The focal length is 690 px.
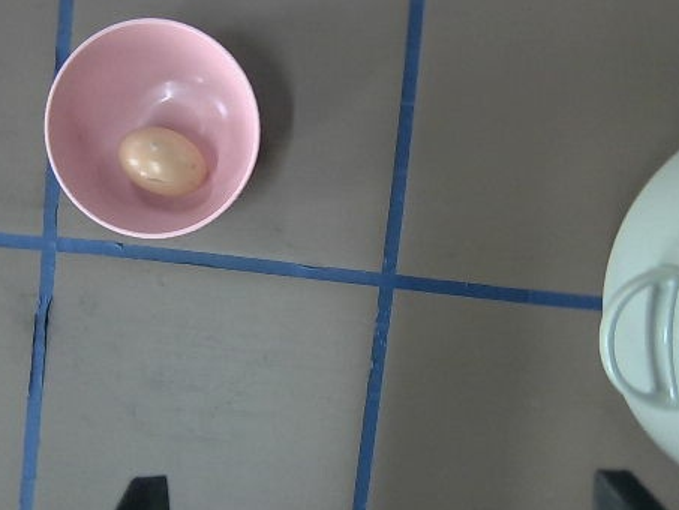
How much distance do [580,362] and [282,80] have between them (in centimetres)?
28.3

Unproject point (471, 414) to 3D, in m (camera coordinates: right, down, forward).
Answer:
(0.092, 0.111, 0.490)

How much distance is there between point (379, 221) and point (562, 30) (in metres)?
0.18

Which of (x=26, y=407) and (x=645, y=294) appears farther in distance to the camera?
(x=26, y=407)

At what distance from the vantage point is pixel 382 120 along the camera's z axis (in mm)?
474

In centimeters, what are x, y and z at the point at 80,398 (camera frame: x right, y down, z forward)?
(-18.7, 10.3, 49.8)

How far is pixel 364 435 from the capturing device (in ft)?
1.62

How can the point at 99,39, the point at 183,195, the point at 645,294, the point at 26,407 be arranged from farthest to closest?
the point at 26,407
the point at 183,195
the point at 99,39
the point at 645,294

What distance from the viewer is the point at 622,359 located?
399 mm

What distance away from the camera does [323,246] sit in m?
0.48

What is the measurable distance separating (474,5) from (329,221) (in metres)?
0.18

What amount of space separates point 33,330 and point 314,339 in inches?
7.95

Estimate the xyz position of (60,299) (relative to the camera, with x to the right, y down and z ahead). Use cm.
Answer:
(-19.9, 3.2, 49.2)

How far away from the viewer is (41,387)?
0.50m

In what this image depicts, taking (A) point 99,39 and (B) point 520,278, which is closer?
(A) point 99,39

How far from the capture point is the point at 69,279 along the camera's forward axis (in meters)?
0.49

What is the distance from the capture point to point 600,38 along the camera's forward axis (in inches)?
18.28

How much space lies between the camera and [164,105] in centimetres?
47.1

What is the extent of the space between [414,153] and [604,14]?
6.14 inches

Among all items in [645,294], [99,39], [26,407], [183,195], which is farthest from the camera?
[26,407]

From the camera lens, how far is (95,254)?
0.49 meters
